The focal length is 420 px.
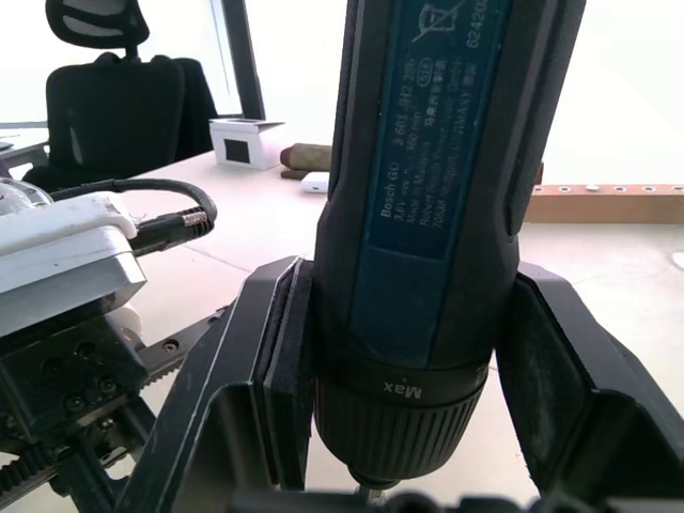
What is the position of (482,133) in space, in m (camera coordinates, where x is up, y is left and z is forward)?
(0.017, -0.020, 0.060)

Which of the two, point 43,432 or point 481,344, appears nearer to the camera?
point 481,344

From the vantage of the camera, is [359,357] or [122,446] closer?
[359,357]

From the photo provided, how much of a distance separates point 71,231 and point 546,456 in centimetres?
10.8

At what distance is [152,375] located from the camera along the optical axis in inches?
5.77

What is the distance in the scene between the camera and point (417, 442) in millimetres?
83

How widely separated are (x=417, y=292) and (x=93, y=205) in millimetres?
83

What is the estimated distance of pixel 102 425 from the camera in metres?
0.13

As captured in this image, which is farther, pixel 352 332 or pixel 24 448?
pixel 24 448

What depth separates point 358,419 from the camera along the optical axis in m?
0.08

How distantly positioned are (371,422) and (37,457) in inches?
4.34

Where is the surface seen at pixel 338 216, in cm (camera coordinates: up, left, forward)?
(0.6, 0.1, 6.9)

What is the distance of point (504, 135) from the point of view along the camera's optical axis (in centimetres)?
6.0

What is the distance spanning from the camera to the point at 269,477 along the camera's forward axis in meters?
0.06

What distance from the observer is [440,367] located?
0.07m

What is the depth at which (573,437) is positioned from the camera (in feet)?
0.19

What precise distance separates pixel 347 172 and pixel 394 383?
38 millimetres

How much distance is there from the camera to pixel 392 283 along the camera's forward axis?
2.69 inches

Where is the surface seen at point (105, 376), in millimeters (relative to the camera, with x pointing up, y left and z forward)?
(-39, 74, 130)

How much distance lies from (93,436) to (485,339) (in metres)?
0.13
